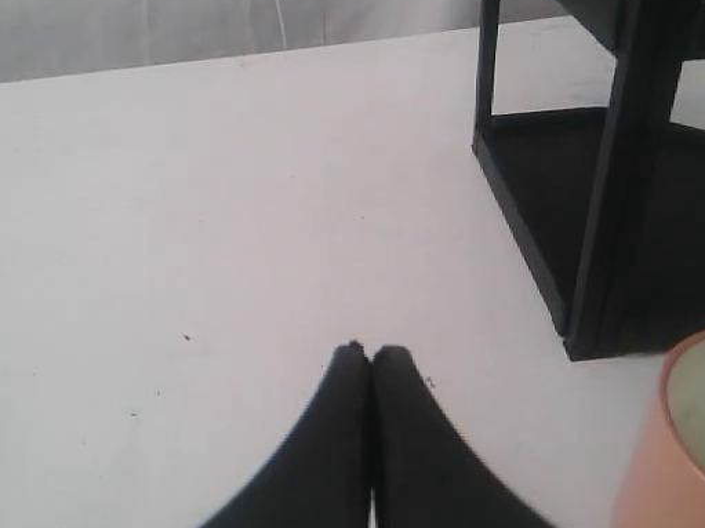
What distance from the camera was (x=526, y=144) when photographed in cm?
49.1

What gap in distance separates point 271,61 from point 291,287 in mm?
383

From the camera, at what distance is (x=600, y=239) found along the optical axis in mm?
294

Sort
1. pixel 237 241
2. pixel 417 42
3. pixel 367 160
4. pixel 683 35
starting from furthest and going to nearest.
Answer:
pixel 417 42 → pixel 367 160 → pixel 237 241 → pixel 683 35

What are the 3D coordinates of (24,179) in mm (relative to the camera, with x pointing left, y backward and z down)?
(244, -510, -63)

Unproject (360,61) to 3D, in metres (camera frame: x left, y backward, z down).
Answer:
(-0.008, -0.688, -0.209)

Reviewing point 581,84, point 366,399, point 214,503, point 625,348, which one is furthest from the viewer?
point 581,84

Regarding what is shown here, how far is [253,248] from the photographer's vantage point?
0.43m

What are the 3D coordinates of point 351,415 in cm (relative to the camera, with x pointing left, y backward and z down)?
(0.0, -9.3, 2.0)

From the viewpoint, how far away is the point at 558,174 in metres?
0.46

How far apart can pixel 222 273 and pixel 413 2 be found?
1.670ft

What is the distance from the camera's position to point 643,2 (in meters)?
0.23

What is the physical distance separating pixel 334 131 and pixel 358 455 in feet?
1.61

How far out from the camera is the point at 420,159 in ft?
1.68

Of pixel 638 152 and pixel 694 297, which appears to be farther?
pixel 694 297

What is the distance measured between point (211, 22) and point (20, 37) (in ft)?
0.68

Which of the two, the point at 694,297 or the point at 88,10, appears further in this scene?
the point at 88,10

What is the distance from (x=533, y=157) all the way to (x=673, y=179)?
9.3cm

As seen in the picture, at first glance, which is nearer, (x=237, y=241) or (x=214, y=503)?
(x=214, y=503)

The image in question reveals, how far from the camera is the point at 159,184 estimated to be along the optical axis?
0.50 metres

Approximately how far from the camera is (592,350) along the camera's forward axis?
334 millimetres

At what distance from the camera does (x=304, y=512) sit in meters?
0.07

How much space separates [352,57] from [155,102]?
0.21 m
